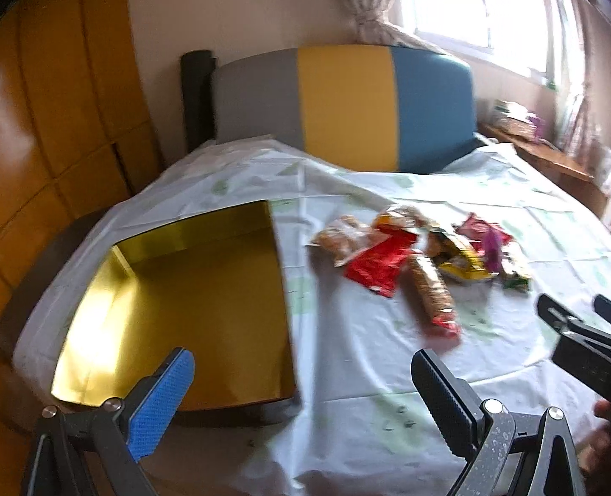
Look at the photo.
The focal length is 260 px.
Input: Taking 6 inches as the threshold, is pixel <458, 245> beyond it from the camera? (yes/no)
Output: yes
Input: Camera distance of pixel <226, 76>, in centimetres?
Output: 90.4 centimetres
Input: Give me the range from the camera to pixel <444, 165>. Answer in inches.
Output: 37.8 inches
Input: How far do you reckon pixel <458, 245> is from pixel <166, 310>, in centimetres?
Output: 37.5 centimetres
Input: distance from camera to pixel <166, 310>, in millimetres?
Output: 292 millimetres
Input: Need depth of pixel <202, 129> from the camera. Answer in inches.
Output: 42.0 inches
